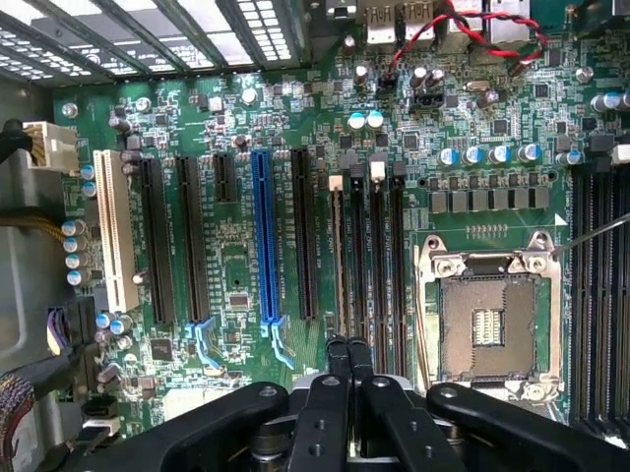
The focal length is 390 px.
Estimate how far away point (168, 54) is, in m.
0.18
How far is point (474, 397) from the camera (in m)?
0.10
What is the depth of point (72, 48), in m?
0.17
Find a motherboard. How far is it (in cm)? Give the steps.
Position in the image: (285, 210)
Endpoints: (68, 237), (573, 220)
Span in pixels = sqrt((573 - 68)^2 + (237 - 220)^2) = 505 px
Actual span ≈ 27.0 cm
Depth = focal length * actual span / span in pixels = 390 * 27.0 / 505 = 20.9 cm
